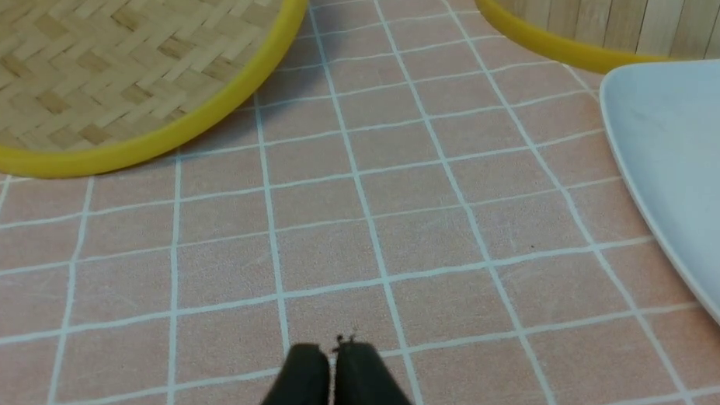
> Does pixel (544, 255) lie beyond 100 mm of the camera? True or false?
true
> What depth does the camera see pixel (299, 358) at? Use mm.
109 mm
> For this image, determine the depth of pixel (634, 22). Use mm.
408 mm
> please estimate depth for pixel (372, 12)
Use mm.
509 mm
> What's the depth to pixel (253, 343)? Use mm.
288 mm
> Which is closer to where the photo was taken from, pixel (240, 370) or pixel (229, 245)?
pixel (240, 370)
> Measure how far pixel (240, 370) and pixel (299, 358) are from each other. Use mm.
178 mm
